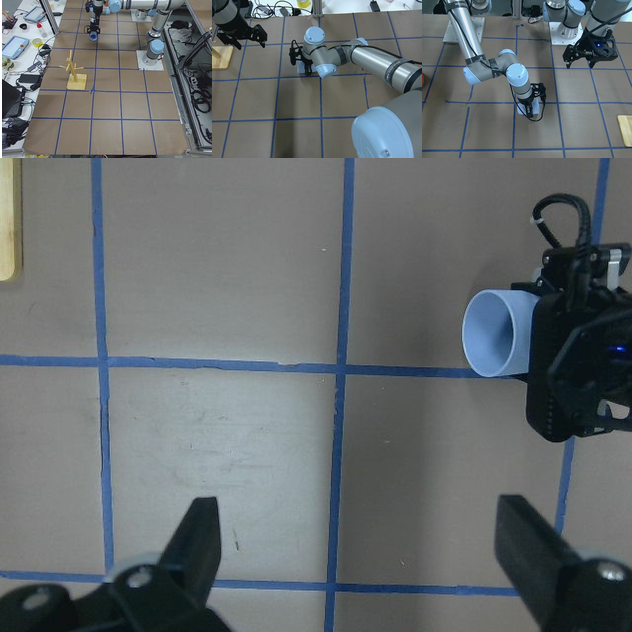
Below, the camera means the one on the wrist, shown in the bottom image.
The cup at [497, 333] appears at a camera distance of 42.3 cm.
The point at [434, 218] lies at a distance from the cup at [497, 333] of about 12.5 cm.
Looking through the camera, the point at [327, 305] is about 45.4 cm away.
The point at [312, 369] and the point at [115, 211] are 24.0 cm apart.
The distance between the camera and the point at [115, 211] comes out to 43.9 cm.
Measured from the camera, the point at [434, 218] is 44.1 cm away.
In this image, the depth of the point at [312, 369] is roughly 46.4 cm.
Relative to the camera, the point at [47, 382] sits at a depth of 46.5 cm.
